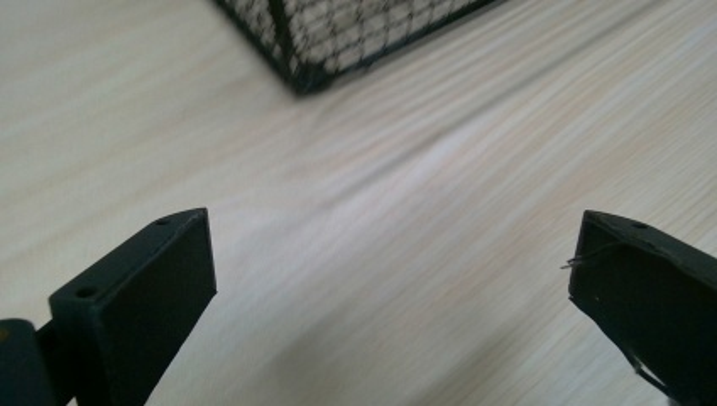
Input: Of pixel (469, 352) and the basket at (311, 51), which one is farther from the camera?
Output: Looks like the basket at (311, 51).
Input: How far away from the viewer does pixel (261, 337) sit? A rough figure will do.
Output: Close to 12 cm.
Input: Report the depth value at pixel (85, 61). A rough figure will do.
Output: It's roughly 20 cm from the lens.
Input: Guess how far pixel (234, 70) is from the lens. A rough figure will do.
Output: Its depth is about 19 cm.
Input: Measured from the camera, is pixel (318, 208) farther than pixel (311, 85)?
Output: no
Input: Now find how far pixel (54, 225) is from the basket at (311, 51). A rough figure will do.
Output: approx 14 cm
